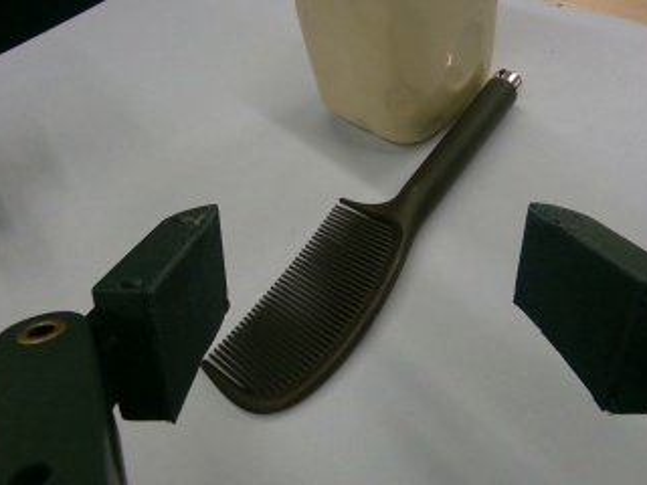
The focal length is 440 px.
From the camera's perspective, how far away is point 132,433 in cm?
18.2

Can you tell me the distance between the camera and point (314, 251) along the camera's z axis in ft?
0.71

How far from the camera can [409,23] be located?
185mm

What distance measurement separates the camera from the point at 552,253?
3.55 inches

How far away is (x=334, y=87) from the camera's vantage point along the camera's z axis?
244 mm

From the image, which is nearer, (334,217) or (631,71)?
(334,217)

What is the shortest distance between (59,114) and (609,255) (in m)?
0.39

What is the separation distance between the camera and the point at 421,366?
173mm

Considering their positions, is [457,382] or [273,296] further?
[273,296]

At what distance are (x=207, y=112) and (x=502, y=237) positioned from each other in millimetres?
215

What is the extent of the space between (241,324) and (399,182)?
0.11m

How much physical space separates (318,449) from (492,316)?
0.285 ft

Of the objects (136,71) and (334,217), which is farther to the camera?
(136,71)

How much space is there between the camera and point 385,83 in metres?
0.21

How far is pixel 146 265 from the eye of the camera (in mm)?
78

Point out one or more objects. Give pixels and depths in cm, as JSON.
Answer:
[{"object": "cup", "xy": [399, 61], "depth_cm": 19.8}, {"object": "comb", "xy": [338, 294], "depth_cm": 19.7}]

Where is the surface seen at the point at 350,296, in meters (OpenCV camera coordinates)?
(0.012, 0.024, 0.195)

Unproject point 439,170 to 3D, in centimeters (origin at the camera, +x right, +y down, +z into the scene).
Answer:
(5.8, -3.6, 21.7)
